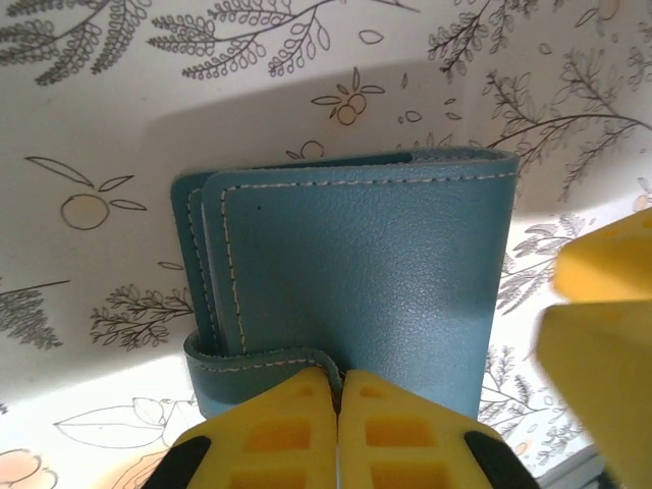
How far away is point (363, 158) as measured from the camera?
0.340 ft

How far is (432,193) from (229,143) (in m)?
0.05

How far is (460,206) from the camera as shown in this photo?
0.282 ft

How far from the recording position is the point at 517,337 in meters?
0.17

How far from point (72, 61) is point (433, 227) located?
78 mm

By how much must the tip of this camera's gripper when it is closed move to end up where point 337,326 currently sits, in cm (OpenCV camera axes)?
(0.0, -1.6, -0.3)

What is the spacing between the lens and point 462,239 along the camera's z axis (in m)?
0.09

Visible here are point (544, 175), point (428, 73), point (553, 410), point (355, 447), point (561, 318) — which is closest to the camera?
point (355, 447)

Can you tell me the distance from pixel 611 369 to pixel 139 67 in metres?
0.10

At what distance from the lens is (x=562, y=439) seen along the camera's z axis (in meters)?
0.23

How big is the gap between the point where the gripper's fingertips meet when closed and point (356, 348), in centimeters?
1.1

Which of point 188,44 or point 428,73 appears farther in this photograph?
point 428,73

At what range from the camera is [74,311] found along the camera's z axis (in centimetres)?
8.9

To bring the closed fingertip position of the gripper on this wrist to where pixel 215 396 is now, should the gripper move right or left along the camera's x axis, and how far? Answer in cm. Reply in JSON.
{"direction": "left", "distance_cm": 2.9}

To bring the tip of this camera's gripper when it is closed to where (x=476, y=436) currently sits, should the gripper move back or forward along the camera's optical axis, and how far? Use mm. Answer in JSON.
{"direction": "back", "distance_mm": 31}

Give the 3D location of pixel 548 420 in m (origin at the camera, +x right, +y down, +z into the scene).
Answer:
(0.117, 0.094, 0.210)

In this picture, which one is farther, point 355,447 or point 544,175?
point 544,175

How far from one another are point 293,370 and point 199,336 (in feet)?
0.09

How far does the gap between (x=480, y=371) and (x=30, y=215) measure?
0.385ft

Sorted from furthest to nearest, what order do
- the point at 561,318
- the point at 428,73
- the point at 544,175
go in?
the point at 544,175 → the point at 428,73 → the point at 561,318

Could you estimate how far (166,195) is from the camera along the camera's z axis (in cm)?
8.8

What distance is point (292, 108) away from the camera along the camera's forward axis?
93 mm

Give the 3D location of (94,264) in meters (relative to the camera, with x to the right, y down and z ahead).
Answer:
(-0.052, 0.004, 0.087)

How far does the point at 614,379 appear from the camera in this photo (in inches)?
2.74

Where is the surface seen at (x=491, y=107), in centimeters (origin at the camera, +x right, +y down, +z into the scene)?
(4.9, -4.1, 11.8)

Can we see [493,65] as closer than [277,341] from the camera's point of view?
No

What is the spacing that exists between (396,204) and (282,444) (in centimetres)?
5.1
